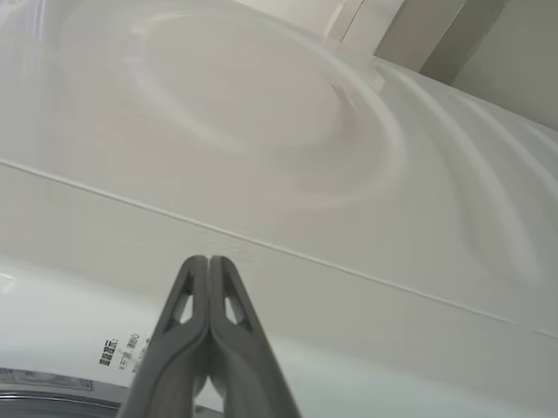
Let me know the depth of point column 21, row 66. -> ~23.4 cm
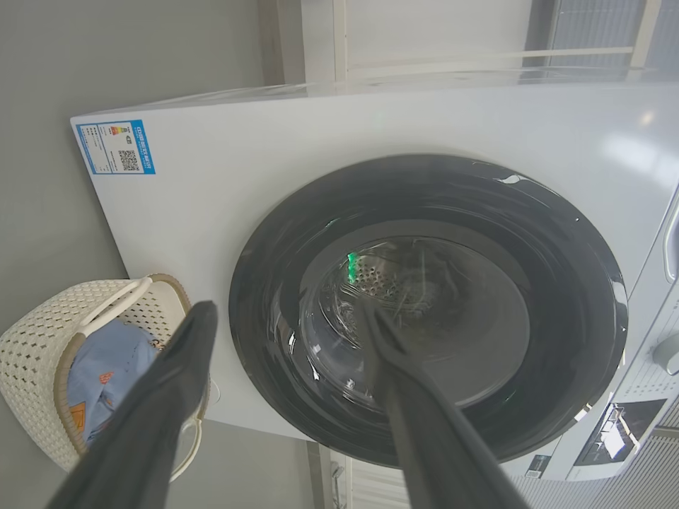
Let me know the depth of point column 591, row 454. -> ~55.3 cm
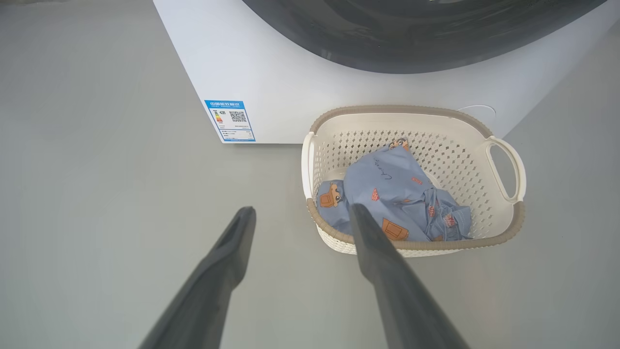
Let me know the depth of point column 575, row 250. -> ~39.6 cm
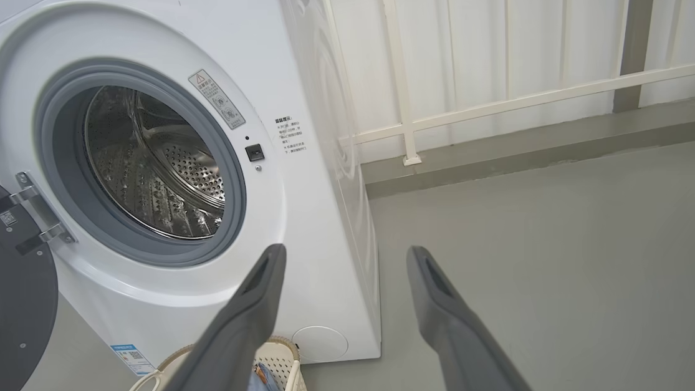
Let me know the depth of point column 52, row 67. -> ~37.4 cm
